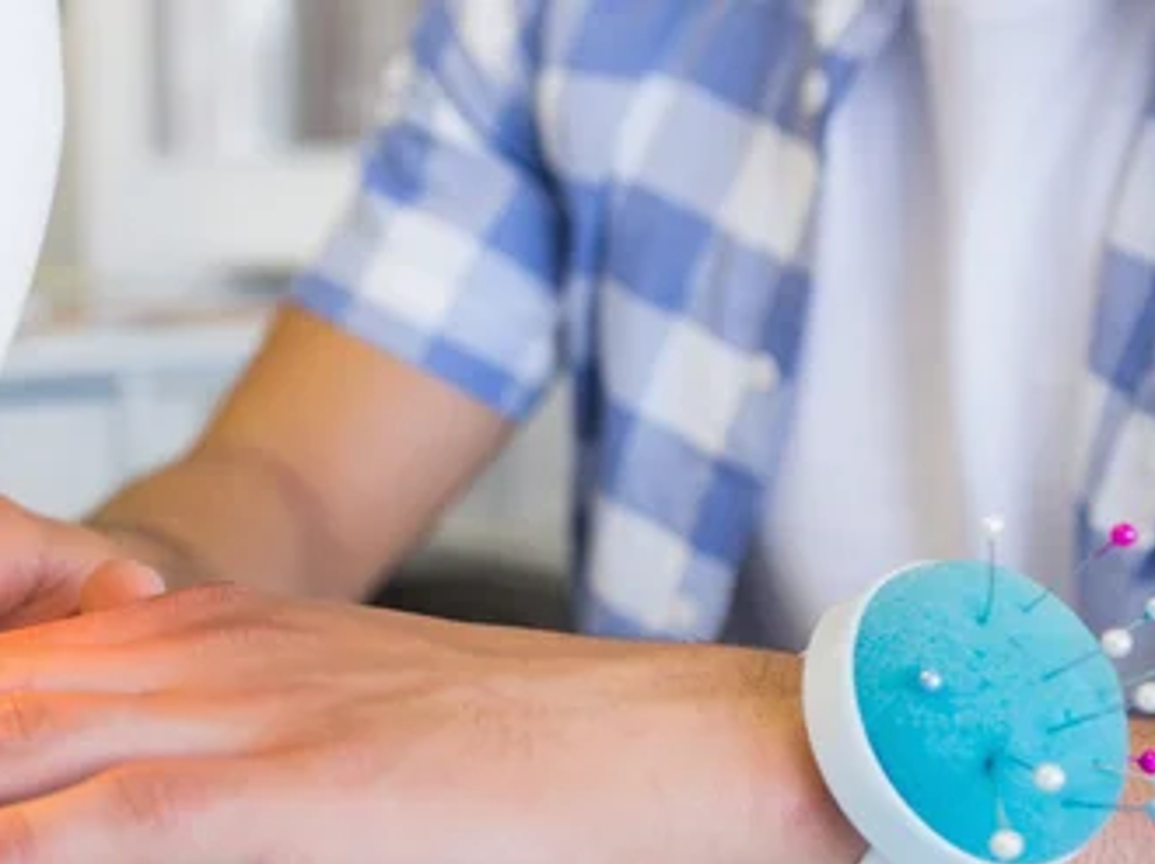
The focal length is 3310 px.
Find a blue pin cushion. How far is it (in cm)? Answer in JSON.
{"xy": [967, 725], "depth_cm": 52.5}
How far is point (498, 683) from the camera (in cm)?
56.2
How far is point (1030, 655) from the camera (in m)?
0.533
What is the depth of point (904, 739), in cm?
52.9
